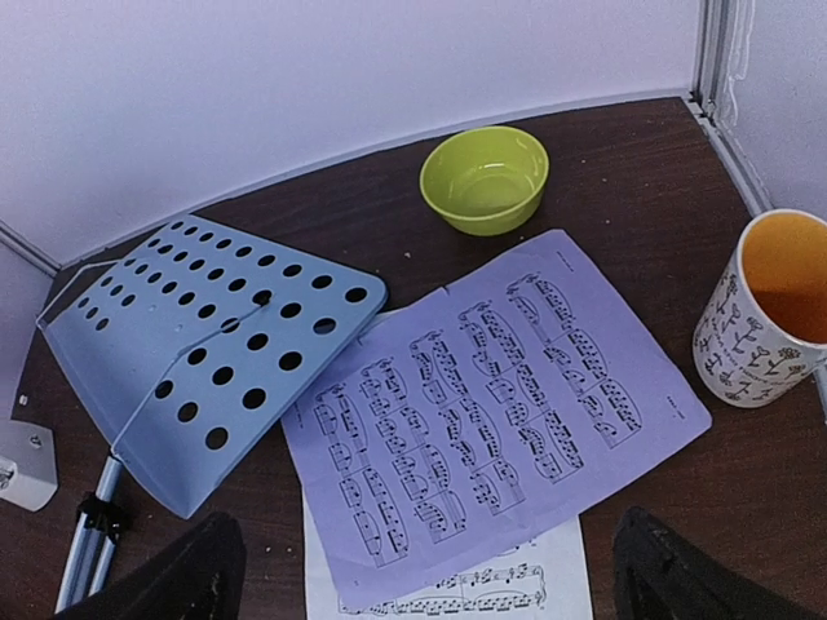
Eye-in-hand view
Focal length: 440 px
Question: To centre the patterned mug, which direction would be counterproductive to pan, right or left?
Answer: left

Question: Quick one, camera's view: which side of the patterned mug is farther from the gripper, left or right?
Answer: right

